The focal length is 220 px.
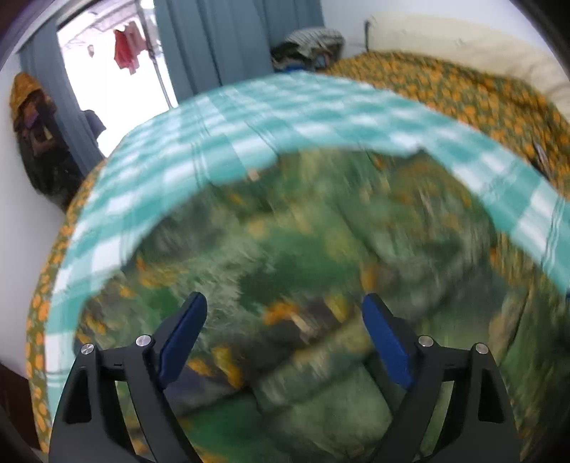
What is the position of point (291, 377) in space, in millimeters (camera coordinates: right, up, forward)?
(5, -112, 150)

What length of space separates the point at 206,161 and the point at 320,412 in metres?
0.485

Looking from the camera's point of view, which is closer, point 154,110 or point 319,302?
point 319,302

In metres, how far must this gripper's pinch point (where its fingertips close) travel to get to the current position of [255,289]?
0.087

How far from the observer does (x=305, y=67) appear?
1717 mm

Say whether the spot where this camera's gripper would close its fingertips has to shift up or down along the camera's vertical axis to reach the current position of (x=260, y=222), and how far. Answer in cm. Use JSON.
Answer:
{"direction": "up", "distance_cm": 5.3}

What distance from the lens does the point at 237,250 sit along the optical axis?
0.246 m

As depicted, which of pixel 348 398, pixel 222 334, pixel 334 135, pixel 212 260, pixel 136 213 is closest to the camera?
pixel 348 398

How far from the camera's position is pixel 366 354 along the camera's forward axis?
152 millimetres

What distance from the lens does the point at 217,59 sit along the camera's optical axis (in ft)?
4.830

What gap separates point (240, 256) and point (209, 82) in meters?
2.147

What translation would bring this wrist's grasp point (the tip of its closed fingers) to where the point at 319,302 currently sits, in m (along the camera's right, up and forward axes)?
(0.032, -0.025, 0.062)

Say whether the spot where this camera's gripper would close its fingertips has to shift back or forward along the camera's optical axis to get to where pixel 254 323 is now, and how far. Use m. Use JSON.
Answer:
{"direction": "forward", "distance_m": 0.056}

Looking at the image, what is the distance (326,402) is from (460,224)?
24.9 cm

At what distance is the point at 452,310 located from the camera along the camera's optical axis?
6.05 inches

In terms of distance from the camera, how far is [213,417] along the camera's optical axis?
0.130 m

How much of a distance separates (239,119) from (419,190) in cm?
58.8

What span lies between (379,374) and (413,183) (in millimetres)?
256

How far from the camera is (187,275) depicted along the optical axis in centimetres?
22.7

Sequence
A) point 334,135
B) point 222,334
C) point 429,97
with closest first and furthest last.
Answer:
point 222,334, point 334,135, point 429,97

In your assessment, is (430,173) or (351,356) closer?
(351,356)

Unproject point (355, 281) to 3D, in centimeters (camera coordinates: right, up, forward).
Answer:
(6.8, -4.3, 20.1)

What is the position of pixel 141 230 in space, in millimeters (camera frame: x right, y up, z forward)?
(-249, 12, 325)

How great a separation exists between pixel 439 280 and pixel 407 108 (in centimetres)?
71.7

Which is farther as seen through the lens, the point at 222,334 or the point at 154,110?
the point at 154,110

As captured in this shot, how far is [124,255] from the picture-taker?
292 mm

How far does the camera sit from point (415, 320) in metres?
0.159
